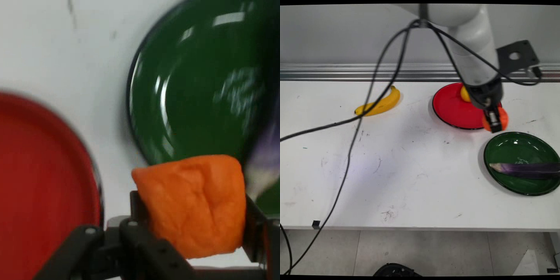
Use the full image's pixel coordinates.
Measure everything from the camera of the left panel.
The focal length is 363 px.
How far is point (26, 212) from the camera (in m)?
0.353
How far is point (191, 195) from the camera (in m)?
0.153
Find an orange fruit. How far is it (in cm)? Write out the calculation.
Pixel: (194, 205)
Edges: (184, 159), (203, 256)
Span in pixels = √((203 - 184)² + (256 - 159)²) = 99 px
Real span ≈ 4.1 cm
Depth = focal length × real span / span in pixels = 363 × 4.1 / 99 = 15.0 cm
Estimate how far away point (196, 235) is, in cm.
15.0
